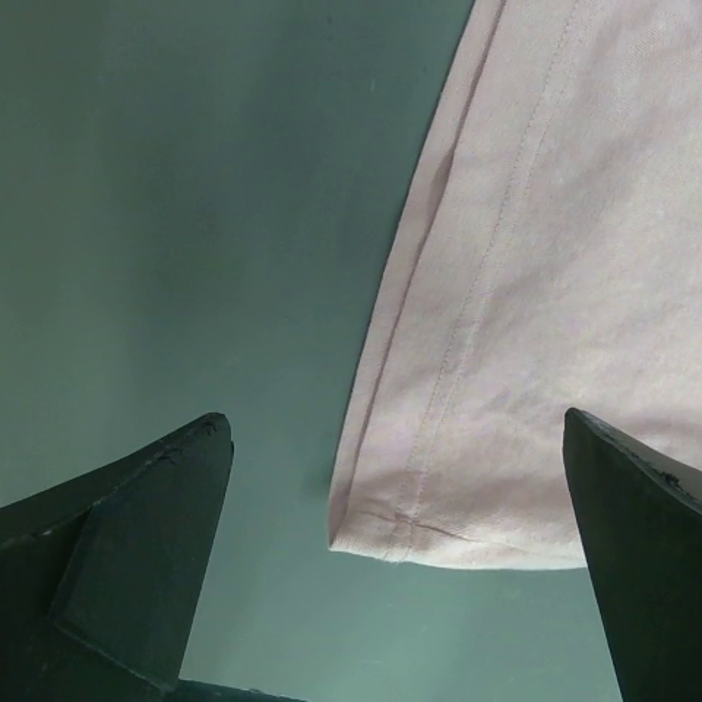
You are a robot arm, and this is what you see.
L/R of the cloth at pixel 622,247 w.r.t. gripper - right
